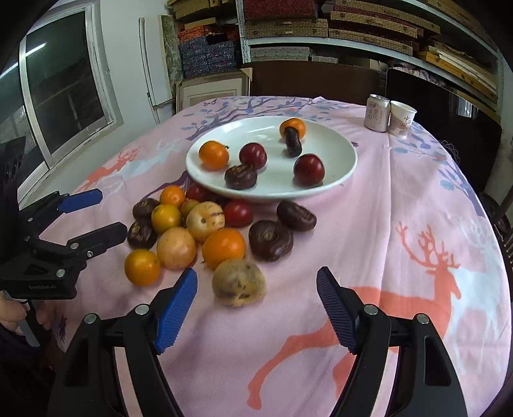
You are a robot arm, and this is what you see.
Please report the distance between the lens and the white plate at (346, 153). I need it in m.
0.266m
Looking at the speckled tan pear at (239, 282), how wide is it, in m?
0.040m
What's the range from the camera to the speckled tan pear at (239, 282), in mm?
136mm
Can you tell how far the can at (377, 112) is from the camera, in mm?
361mm
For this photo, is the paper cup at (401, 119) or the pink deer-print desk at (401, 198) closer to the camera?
the pink deer-print desk
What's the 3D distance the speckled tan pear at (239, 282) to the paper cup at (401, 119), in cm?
49.6cm
